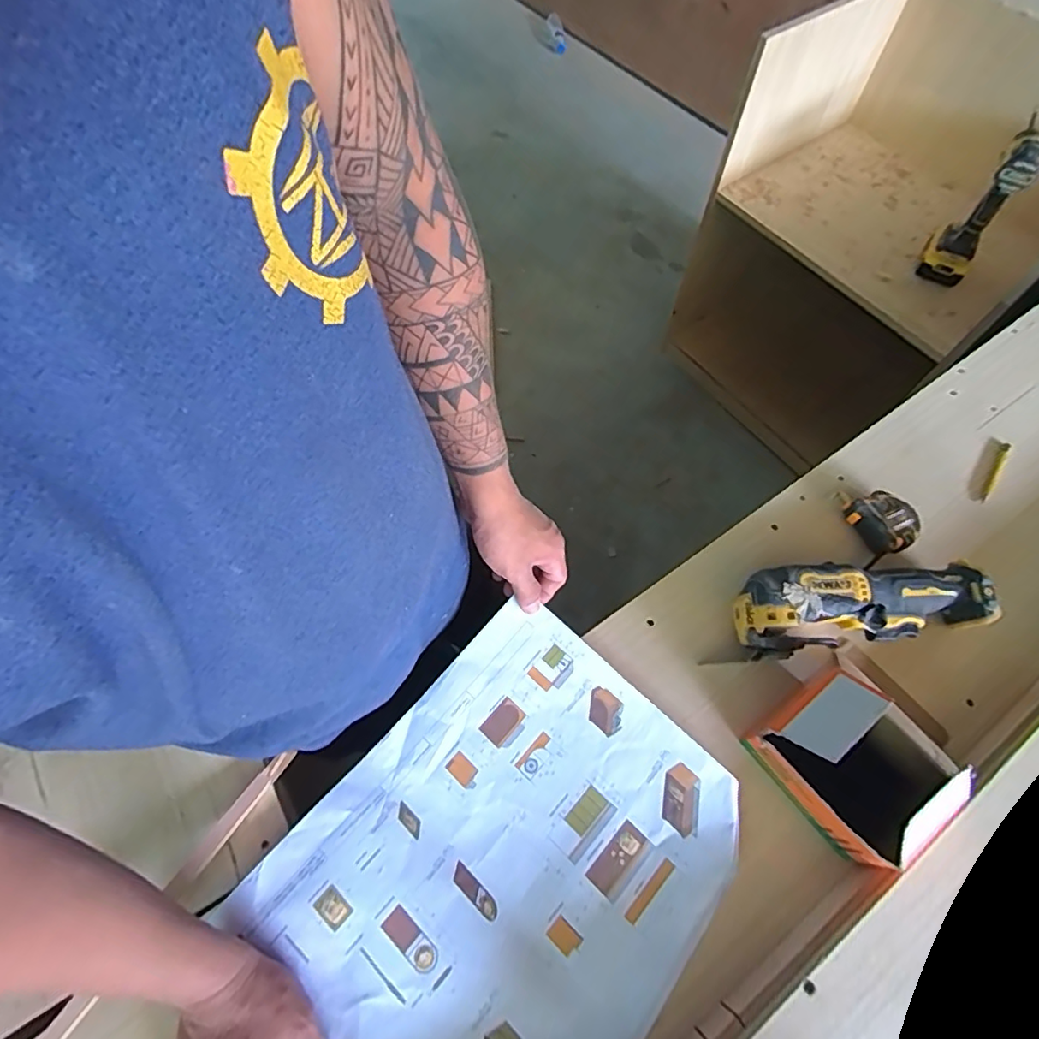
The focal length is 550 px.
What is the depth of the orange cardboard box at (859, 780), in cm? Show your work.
Endpoints: (784, 701), (935, 839)
True size ≈ 17.7 cm
Size in the image = √((935 - 784)² + (839 - 701)²) = 205 px
Depth = focal length × true size / size in the image = 550 × 17.7 / 205 = 47.5 cm
